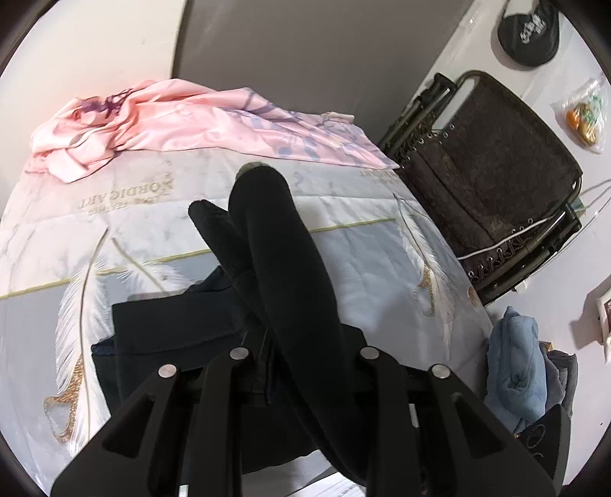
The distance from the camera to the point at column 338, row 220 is 42cm.
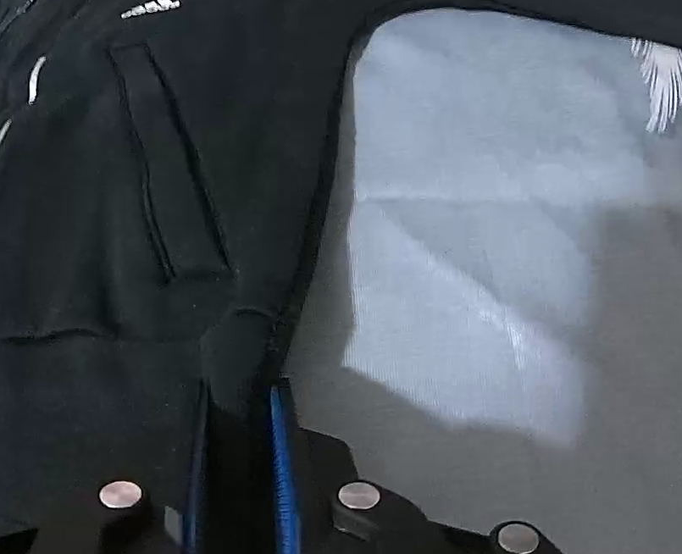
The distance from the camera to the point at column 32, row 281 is 15cm.
